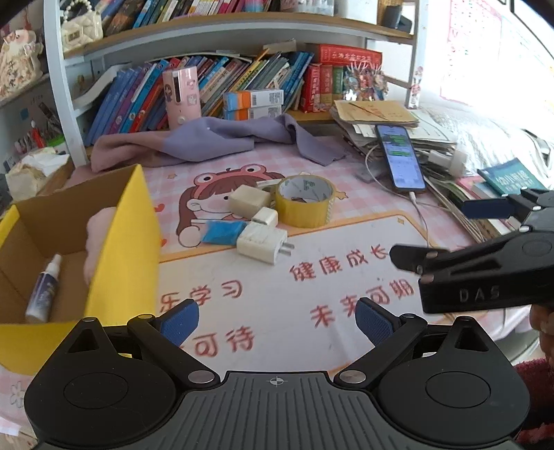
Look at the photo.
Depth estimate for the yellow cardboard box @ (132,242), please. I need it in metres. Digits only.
0.227

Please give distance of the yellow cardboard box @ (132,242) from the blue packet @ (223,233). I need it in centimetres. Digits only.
13.4

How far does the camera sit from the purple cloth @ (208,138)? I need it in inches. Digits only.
19.7

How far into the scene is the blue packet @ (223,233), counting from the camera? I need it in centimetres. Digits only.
33.9

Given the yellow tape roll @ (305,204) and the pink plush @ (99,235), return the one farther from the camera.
yellow tape roll

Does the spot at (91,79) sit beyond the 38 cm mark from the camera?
yes

